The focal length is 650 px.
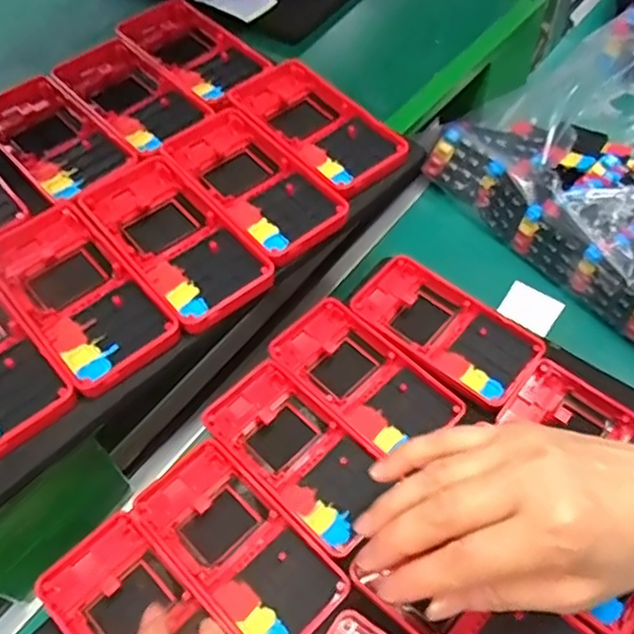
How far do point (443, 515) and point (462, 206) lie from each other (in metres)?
0.345

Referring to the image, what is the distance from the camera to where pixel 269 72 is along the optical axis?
0.470 metres

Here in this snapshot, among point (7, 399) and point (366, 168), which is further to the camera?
point (366, 168)

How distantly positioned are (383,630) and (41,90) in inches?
16.54

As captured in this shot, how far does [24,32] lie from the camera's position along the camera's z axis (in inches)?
22.97

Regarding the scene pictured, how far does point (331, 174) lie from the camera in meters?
0.418

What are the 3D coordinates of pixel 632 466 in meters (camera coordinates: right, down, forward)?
(0.136, 0.064, 0.277)

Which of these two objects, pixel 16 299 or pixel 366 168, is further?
pixel 366 168

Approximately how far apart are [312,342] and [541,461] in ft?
0.662

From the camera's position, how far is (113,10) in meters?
0.581

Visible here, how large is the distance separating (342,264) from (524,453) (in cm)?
30.8

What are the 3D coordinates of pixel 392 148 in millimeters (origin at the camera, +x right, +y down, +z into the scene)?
(49, -109, 423)

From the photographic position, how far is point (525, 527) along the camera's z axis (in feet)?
0.830

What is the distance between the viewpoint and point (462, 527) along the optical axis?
0.266 m

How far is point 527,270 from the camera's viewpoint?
523mm

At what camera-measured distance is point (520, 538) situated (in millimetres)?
253

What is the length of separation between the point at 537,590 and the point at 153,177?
1.037 feet

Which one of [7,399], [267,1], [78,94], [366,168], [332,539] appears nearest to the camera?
[7,399]

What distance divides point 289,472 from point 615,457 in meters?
0.183

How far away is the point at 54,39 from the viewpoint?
0.573m

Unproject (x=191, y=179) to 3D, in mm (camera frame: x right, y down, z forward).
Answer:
(-79, -86, 412)

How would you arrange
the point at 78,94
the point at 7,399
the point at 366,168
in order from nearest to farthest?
the point at 7,399
the point at 366,168
the point at 78,94
